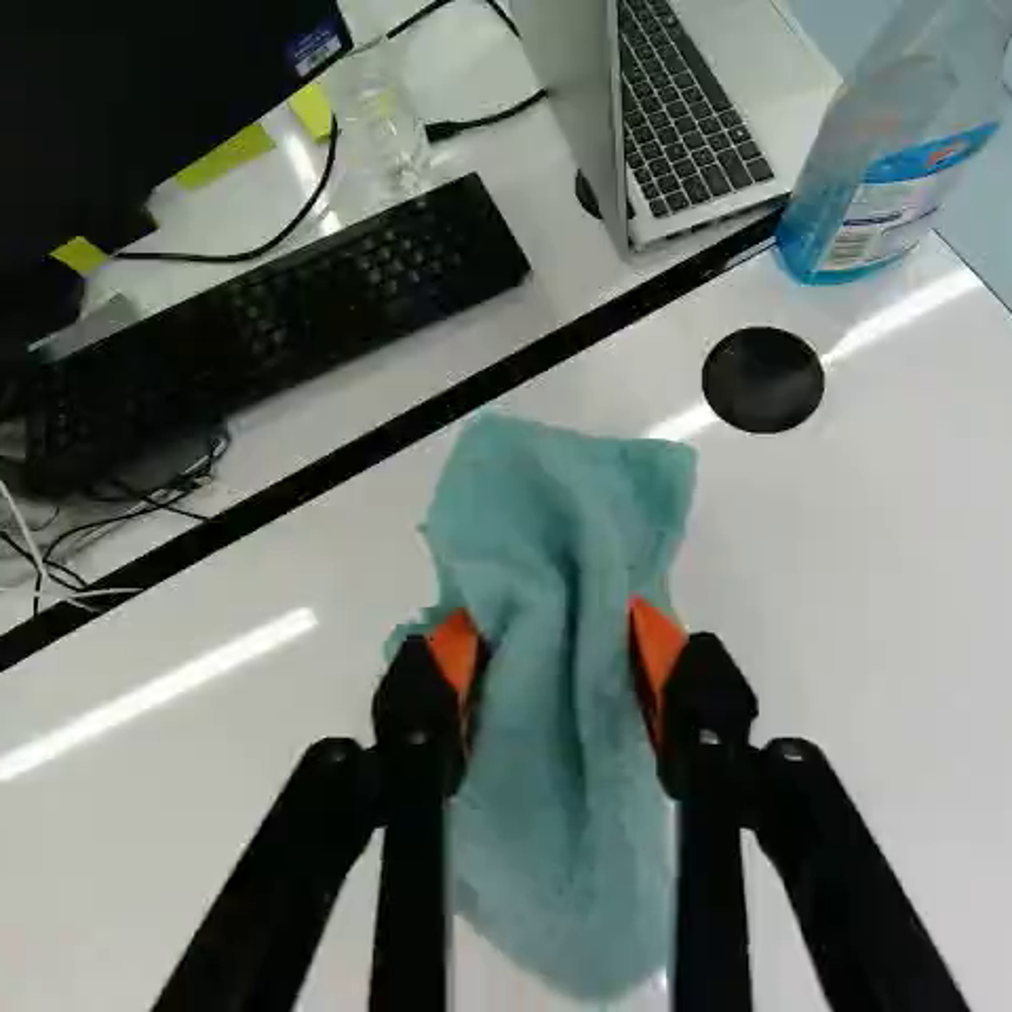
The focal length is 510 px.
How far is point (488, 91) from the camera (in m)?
0.477
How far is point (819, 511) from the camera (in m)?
0.358
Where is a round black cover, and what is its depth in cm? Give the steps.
Position in the image: (764, 380)
Edge pixels: (701, 380), (823, 380)
Apparent size = 823 - 701 = 122 px
Real size ≈ 9.0 cm
Distance = focal length * real size / apparent size = 510 * 9.0 / 122 = 37.6 cm
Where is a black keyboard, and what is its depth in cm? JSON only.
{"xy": [281, 317], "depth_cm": 41.5}
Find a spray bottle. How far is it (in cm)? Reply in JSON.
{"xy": [890, 201], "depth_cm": 31.3}
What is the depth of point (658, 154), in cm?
41.3
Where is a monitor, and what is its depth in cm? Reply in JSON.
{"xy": [49, 127], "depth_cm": 26.6}
